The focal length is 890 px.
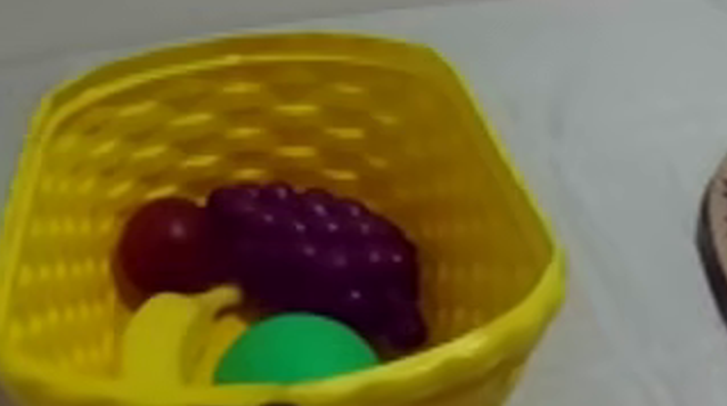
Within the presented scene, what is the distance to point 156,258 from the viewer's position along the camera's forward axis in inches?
15.51

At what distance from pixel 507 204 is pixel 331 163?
0.444 feet

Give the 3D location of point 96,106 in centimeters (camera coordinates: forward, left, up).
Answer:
(39.5, 12.3, 4.6)

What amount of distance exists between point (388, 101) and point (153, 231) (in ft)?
0.407

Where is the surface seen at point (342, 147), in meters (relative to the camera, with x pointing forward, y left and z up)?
(0.426, 0.010, 0.027)

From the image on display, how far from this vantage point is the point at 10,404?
1.202 feet

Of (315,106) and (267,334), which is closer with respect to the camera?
(267,334)

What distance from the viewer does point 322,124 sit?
426 mm

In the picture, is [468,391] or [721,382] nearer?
[468,391]

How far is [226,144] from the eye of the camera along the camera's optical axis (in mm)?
430

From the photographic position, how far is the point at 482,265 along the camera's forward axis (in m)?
0.338

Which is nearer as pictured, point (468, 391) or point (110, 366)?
point (468, 391)

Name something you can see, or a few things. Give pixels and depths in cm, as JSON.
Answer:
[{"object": "banana", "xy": [174, 336], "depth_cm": 35.7}]

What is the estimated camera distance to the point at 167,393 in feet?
0.766

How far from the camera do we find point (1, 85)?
627 mm

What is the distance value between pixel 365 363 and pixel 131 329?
0.106 meters

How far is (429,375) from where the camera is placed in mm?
242

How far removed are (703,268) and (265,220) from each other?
0.714 feet
